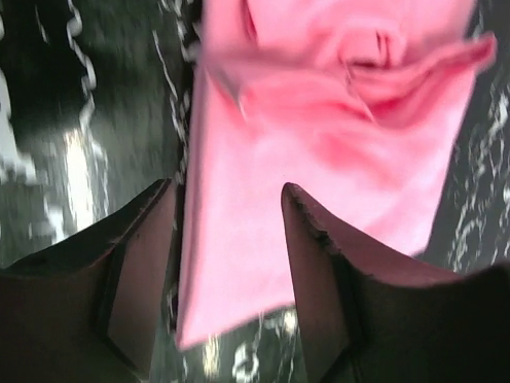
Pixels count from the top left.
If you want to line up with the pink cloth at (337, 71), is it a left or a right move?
Right
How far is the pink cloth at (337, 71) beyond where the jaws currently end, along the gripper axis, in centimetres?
9.9 centimetres
